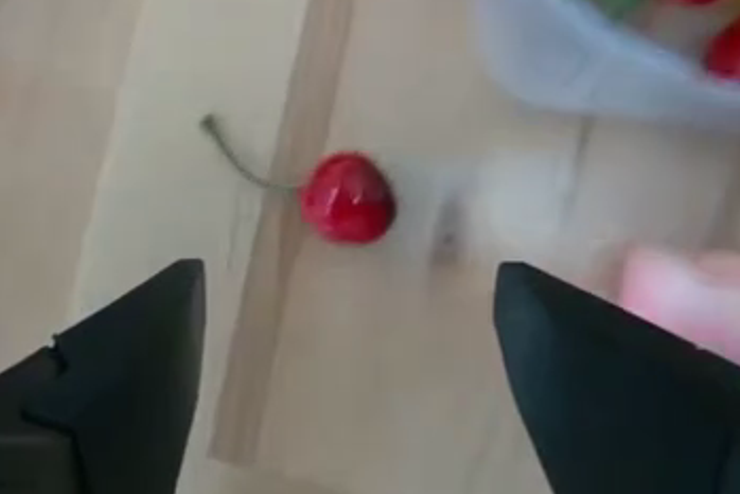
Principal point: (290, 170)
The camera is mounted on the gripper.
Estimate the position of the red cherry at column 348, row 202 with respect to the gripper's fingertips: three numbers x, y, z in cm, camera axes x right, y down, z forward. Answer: (0.4, -1.2, 5.5)
